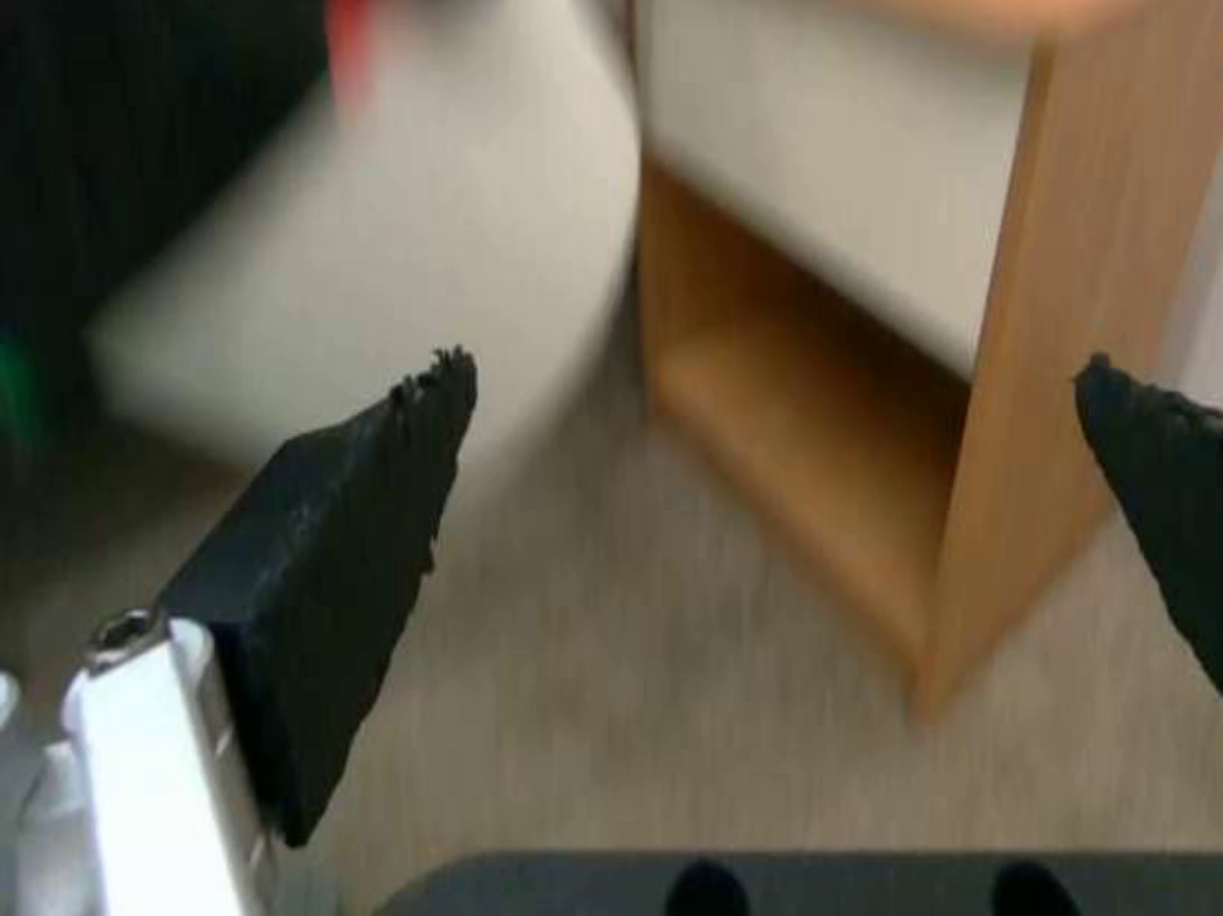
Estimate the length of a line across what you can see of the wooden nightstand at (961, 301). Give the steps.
True size ≈ 48.0 cm
Endpoints: (641, 272), (1164, 320)
Size in pixels = √((1164 − 641)² + (320 − 272)²) = 525 px
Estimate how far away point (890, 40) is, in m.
0.43
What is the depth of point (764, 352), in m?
0.86
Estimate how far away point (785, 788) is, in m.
0.60
